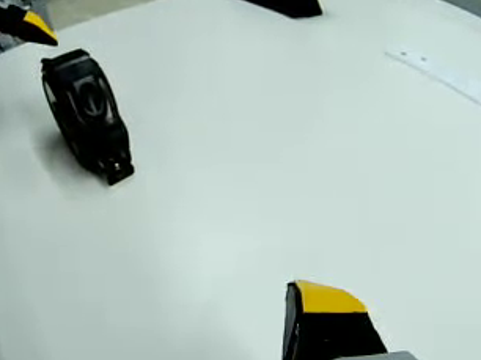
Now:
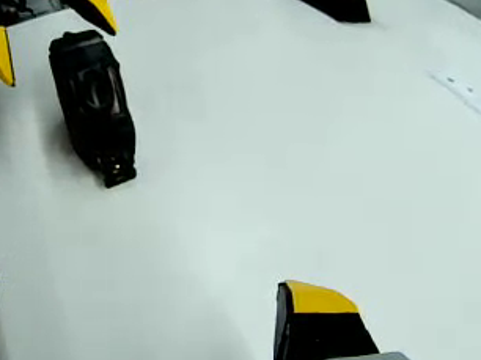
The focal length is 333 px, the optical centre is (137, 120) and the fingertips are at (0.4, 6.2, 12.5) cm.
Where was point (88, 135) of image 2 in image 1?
[87, 141]
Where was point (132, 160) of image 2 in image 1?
[129, 158]
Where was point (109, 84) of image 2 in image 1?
[102, 93]
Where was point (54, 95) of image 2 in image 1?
[47, 110]
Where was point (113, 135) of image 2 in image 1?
[106, 141]
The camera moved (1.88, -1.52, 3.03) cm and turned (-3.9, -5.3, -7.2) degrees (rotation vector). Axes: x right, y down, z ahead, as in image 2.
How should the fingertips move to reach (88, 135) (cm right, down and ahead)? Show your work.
In image 1: (87, 141)
Lens distortion: small
Without the rotation = (87, 141) rotated by (3.9, 5.3, 7.2) degrees = (117, 114)
Parallax in x = 117 - 88 = 29 px
Pixels from centre = 117 - 137 = -20 px
Depth = (focal length · move right - pixels from centre · move ahead) / parallax = (333 · 1.88 - (-20) · 3.03) / 29 = (626.04 - (-60.6)) / 29 = 686.64 / 29 = 23.7 cm
Right of the camera = (x - centre x) · depth / focal length = (88 - 137) · 23.7 / 333 = -3.5 cm
Down from the camera = (y - centre y) · depth / focal length = (135 - 120) · 23.7 / 333 = 1.1 cm
From the fingertips = (right, down, depth) - fingertips = (-3.5, 1.1, 23.7) - (0.4, 6.2, 12.5) = (-3.9, -5.1, 11.2) cm
Would closing now pinch that exact spot? no
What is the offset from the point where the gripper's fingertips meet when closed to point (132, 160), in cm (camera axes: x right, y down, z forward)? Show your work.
In image 1: (129, 158)
Lens distortion: small
Without the rotation = (129, 158) rotated by (3.9, 5.3, 7.2) degrees = (156, 136)
Parallax in x = 156 - 132 = 24 px
Pixels from centre = 156 - 137 = 19 px
Depth = (focal length · move right - pixels from centre · move ahead) / parallax = (333 · 1.88 - 19 · 3.03) / 24 = (626.04 - 57.57) / 24 = 568.47 / 24 = 23.7 cm
Right of the camera = (x - centre x) · depth / focal length = (132 - 137) · 23.7 / 333 = -0.4 cm
Down from the camera = (y - centre y) · depth / focal length = (160 - 120) · 23.7 / 333 = 2.8 cm
From the fingertips = (right, down, depth) - fingertips = (-0.4, 2.8, 23.7) - (0.4, 6.2, 12.5) = (-0.8, -3.4, 11.2) cm
Would closing now pinch that exact spot? no
